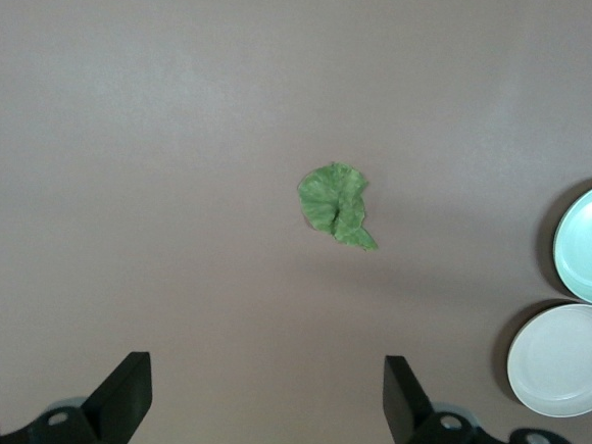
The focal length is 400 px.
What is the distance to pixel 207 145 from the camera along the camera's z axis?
58.1 cm

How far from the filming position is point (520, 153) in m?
0.589

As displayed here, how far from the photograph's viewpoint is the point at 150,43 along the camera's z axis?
1.816ft

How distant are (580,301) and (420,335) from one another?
10.38 inches

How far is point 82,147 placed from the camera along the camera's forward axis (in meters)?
0.578

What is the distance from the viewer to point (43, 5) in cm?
54.2

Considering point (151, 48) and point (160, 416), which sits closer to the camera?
point (151, 48)

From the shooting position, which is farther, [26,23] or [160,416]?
[160,416]

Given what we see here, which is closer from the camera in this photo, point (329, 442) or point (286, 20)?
point (286, 20)

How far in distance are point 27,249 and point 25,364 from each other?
199mm

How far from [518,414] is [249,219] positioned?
22.19 inches

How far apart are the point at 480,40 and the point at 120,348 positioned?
722 millimetres

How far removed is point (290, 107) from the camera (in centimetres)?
57.3

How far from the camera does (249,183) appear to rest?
1.943 feet

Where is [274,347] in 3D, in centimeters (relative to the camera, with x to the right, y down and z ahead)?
(-3.6, 20.4, 64.2)

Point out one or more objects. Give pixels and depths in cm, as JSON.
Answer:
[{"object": "lettuce", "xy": [338, 206], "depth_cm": 59.5}]

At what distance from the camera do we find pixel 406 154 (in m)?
0.588

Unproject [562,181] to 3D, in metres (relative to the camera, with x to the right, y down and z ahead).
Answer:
(0.404, -0.062, 0.598)
